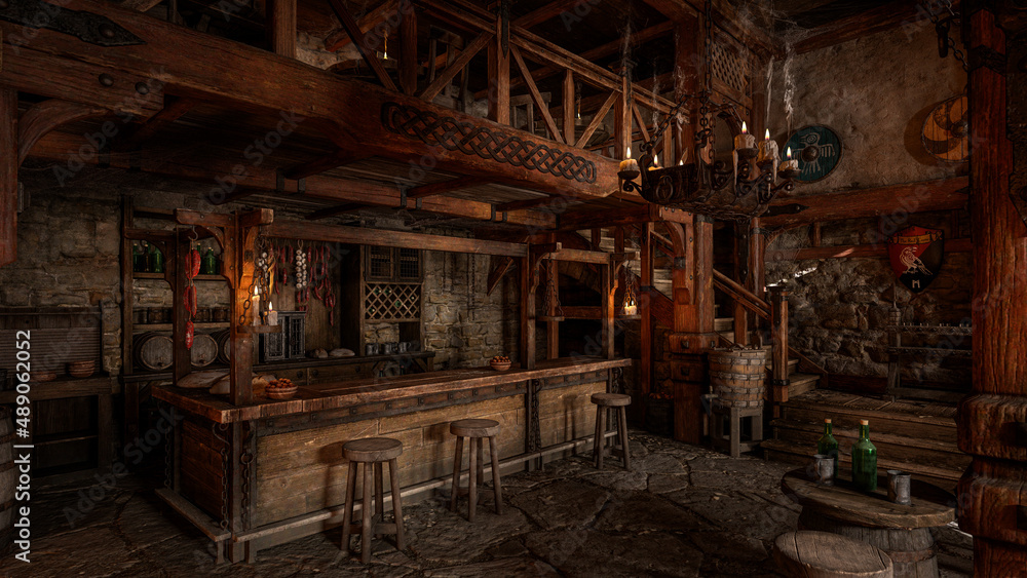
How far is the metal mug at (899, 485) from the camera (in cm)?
309.6
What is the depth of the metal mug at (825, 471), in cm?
350.0
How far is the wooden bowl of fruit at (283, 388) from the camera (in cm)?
416.2
